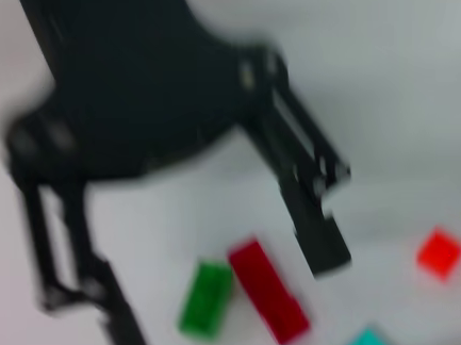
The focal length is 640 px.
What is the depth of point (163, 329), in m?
0.289
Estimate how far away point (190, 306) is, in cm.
28.1
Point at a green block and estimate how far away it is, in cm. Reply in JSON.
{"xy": [206, 297], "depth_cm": 28.4}
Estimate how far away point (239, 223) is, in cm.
31.6
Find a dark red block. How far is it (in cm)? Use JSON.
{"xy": [267, 291], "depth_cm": 28.8}
